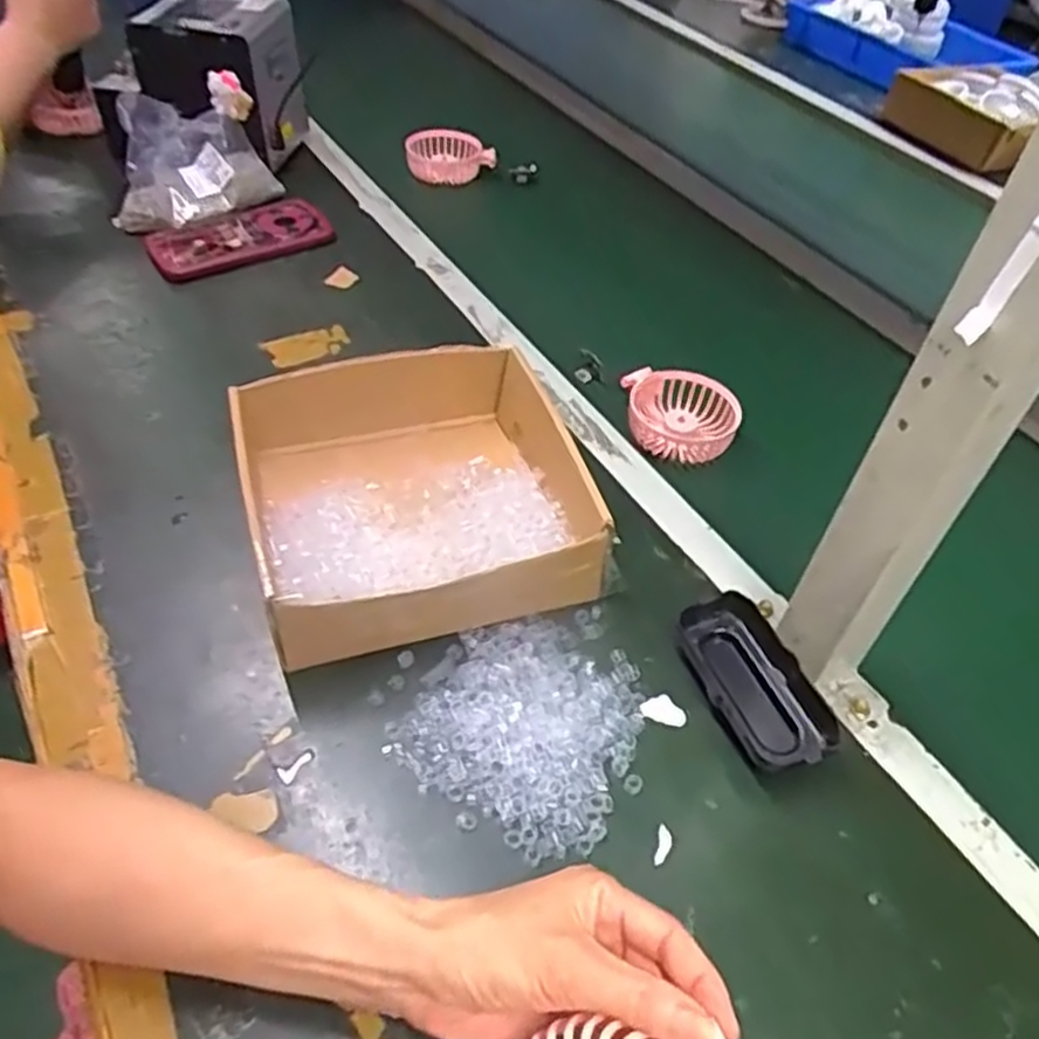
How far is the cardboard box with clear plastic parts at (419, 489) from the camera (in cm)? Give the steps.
Edge pixels: (251, 535), (583, 459)
Actual span ≈ 22.2 cm
Span in pixels = sqrt((583 - 251)^2 + (535 - 459)^2) = 341 px
Focal length ≈ 830 px
Depth = focal length * actual span / span in pixels = 830 * 22.2 / 341 = 54.0 cm
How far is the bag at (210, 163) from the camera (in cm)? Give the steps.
Edge pixels: (126, 189), (285, 189)
Actual span ≈ 15.9 cm
Span in pixels = 285 - 126 = 159 px
Depth = focal length * actual span / span in pixels = 830 * 15.9 / 159 = 83.0 cm
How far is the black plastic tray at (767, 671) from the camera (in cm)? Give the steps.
Edge pixels: (700, 602), (809, 763)
Actual span ≈ 11.3 cm
Span in pixels = sqrt((809 - 700)^2 + (763 - 602)^2) = 194 px
Depth = focal length * actual span / span in pixels = 830 * 11.3 / 194 = 48.3 cm
